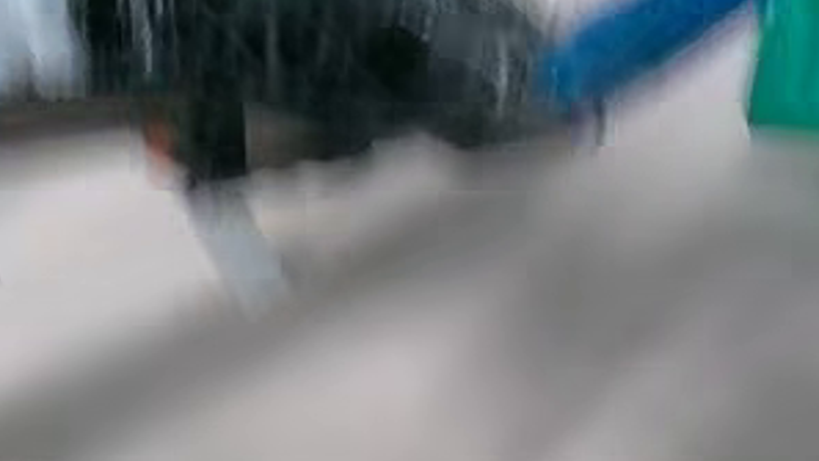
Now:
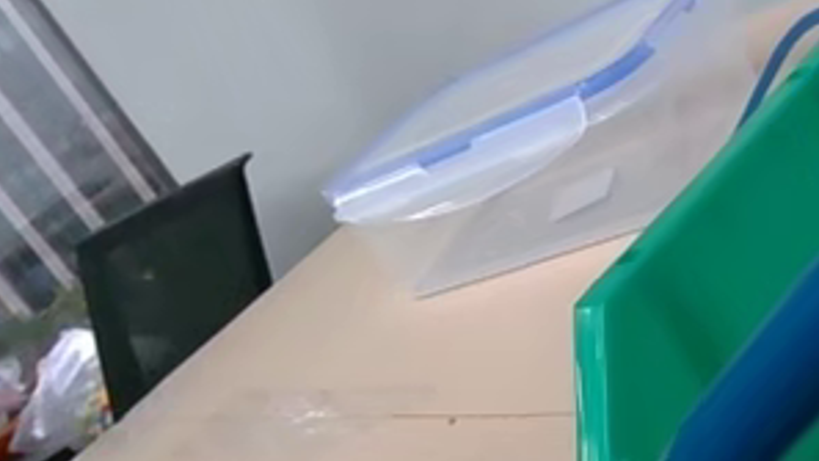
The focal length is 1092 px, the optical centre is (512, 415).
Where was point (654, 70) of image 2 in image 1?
out of view
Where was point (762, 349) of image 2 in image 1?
on the gripper
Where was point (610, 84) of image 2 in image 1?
out of view
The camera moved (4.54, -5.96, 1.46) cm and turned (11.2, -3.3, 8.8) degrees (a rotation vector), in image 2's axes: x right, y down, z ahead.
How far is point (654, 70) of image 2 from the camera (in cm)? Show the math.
Match in image 1: out of view, so can't triangulate
Estimated depth ≈ 42.2 cm
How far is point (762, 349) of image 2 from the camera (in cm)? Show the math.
Match in image 1: it moves with the camera, so can't triangulate
Estimated depth ≈ 6.1 cm
